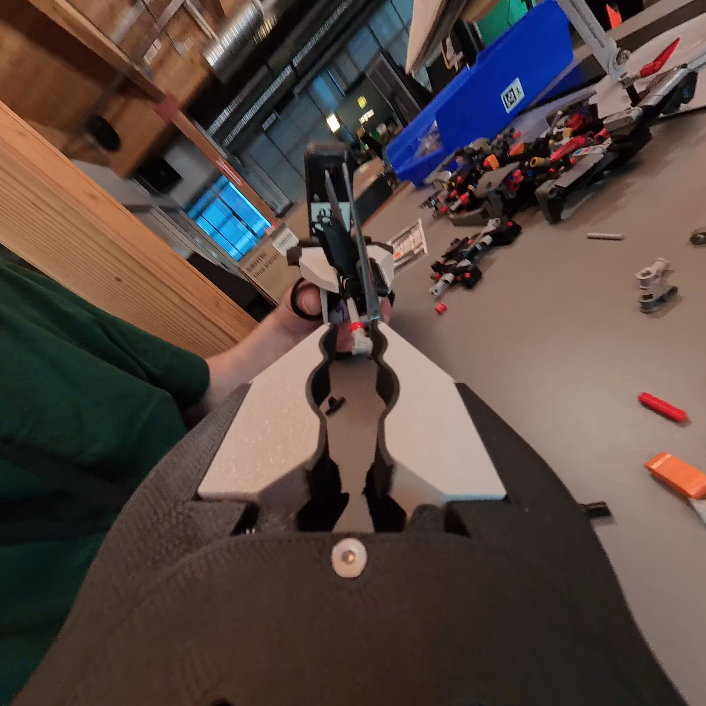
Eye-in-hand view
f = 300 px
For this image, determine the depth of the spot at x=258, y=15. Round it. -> Approx. 338 cm
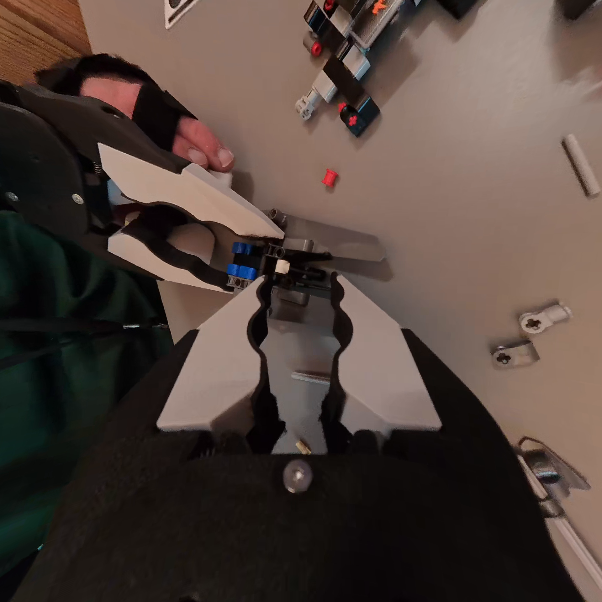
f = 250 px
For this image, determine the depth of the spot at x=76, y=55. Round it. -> Approx. 47 cm
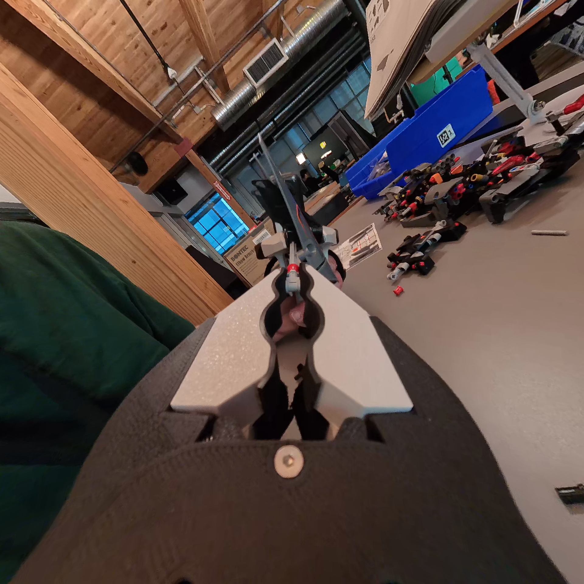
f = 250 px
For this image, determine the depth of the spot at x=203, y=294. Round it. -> Approx. 77 cm
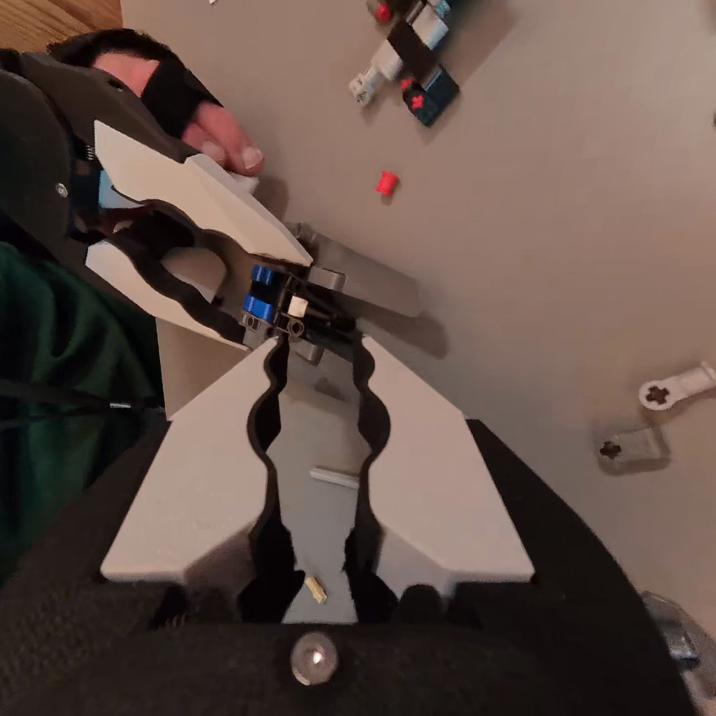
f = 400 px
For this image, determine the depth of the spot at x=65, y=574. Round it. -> Approx. 6 cm
